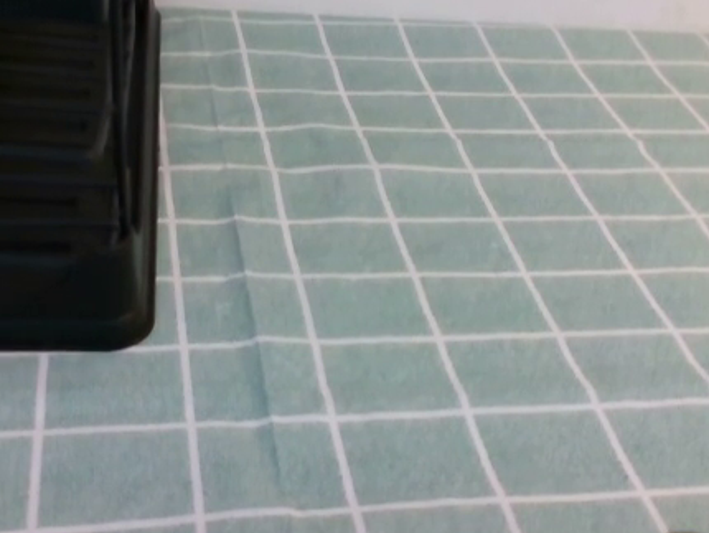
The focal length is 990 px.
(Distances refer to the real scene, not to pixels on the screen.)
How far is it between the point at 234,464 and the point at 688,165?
30.3 centimetres

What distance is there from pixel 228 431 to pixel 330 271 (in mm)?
99

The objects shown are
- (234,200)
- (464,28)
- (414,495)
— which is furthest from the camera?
(464,28)

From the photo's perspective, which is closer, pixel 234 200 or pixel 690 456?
pixel 690 456

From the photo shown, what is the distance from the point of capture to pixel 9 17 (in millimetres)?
276

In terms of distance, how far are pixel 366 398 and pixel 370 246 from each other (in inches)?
3.59

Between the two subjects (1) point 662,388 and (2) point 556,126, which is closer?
(1) point 662,388

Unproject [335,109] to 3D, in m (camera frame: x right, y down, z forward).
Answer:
(-0.010, -0.079, 0.510)

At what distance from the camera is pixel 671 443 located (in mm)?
354

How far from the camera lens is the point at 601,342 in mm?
391

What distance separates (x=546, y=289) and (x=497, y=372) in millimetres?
59

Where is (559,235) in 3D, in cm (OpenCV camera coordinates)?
(9.0, -1.4, 44.6)

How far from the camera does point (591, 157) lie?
505mm

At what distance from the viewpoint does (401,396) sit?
35.3cm

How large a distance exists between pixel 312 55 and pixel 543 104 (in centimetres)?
12.7

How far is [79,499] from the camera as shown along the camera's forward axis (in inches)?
11.73

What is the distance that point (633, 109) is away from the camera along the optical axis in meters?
0.550

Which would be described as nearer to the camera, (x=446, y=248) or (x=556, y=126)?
(x=446, y=248)

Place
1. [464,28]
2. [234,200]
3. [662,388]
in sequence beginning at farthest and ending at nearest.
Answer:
1. [464,28]
2. [234,200]
3. [662,388]

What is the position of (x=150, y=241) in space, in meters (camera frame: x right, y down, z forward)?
(-0.080, -0.010, 0.388)

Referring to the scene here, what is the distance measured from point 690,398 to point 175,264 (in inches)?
7.97

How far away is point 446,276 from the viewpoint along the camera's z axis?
412 millimetres

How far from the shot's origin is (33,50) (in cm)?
47.4
